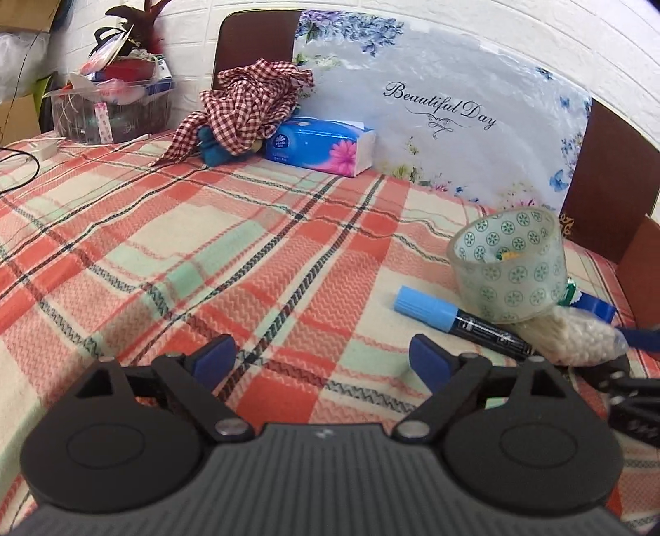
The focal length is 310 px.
> So how much further back is the spot at pixel column 333, row 82 than the plaid tablecloth at pixel column 206, row 255, then?
21.0 centimetres
> So how much further back is the spot at pixel column 234, row 160 than the spot at pixel column 555, row 219, then?
22.1 centimetres
> So how much further back is the spot at pixel column 238, row 168 than the spot at pixel column 105, row 320, then?
23.2 centimetres
> So how much further back is the spot at pixel column 79, row 274 than the spot at pixel column 445, row 394, then?
9.4 centimetres
> Let me check the distance from the spot at pixel column 79, row 274 to the plaid tablecloth at pixel column 206, row 255.
9.6 centimetres
> How far is the spot at pixel column 333, row 82 from the spot at pixel column 555, row 219?
38.0 centimetres
> Please estimate how far the spot at pixel column 238, row 168 lies from the spot at pixel column 105, row 320.
27.6 centimetres
